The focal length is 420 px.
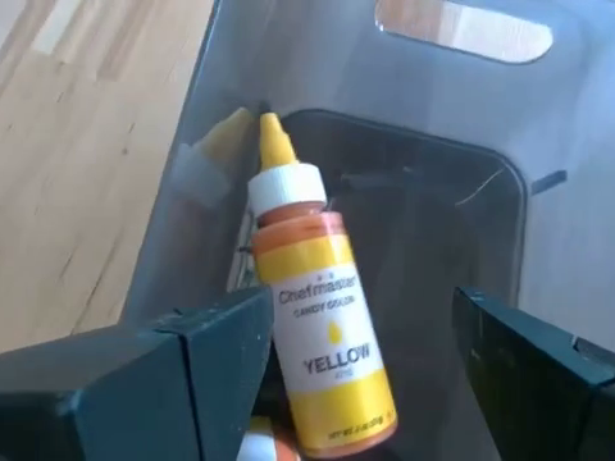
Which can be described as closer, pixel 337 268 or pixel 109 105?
pixel 337 268

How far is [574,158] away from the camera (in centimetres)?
17.8

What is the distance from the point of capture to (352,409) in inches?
4.67

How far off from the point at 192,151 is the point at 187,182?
0.013 meters

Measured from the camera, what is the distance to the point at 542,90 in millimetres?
182

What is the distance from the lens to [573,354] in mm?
66

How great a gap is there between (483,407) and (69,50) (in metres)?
0.190

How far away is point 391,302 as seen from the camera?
0.532 feet

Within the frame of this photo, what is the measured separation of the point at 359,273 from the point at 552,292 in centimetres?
8.3

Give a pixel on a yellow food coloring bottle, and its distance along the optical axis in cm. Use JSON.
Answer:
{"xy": [311, 307], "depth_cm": 12.4}

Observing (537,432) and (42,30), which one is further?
(42,30)

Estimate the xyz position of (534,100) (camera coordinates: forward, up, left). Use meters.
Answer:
(0.181, 0.058, -0.102)

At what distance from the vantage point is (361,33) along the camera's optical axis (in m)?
0.179

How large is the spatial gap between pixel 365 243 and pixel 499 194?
6.2cm

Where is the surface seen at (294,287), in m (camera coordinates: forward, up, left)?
(0.125, -0.017, 0.004)

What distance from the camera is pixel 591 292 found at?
169 millimetres

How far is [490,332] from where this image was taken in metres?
0.084

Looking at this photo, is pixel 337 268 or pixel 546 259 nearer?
pixel 337 268
